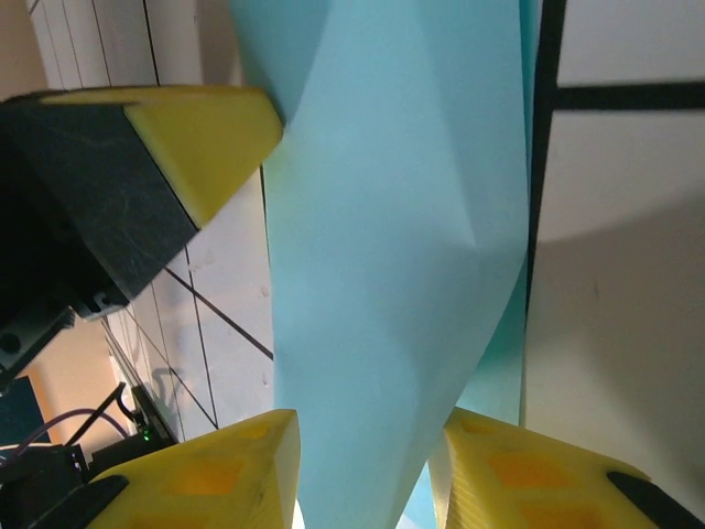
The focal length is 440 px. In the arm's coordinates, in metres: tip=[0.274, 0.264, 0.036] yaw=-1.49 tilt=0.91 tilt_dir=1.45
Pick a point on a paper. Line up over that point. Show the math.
Paper: pixel (394, 175)
Where the gripper would land: (436, 389)
Offset right in the picture ≈ -0.013 m
Offset up in the picture ≈ 0.050 m
Picture right, in the arm's axes = (cos(yaw), sin(yaw)) = (cos(-1.49), sin(-1.49)) = (0.081, -0.997)
Picture up, in the arm's axes = (-sin(yaw), cos(yaw)) = (0.997, 0.081)
Move = offset right × picture right + offset up × picture up = -0.013 × (0.081, -0.997) + 0.050 × (0.997, 0.081) = (0.049, 0.017) m
New position = tip + move = (0.274, 0.264) + (0.049, 0.017) = (0.323, 0.281) m
Length of the move = √(0.049² + 0.017²) = 0.052 m
Lined up already (within 0.02 m)? 0.052 ≥ 0.02, so no
